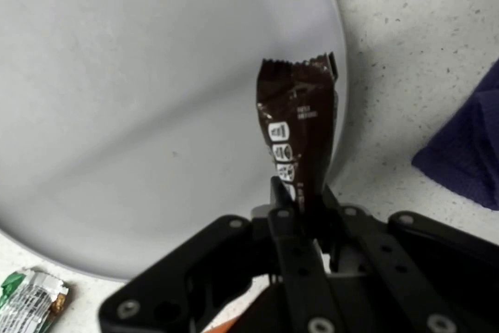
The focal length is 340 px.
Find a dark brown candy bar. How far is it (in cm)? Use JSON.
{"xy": [296, 95], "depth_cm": 11.8}
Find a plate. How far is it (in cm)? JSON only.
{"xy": [103, 148], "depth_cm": 22.6}
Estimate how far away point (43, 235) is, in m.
0.245
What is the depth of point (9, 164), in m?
0.229
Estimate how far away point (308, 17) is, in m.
0.188
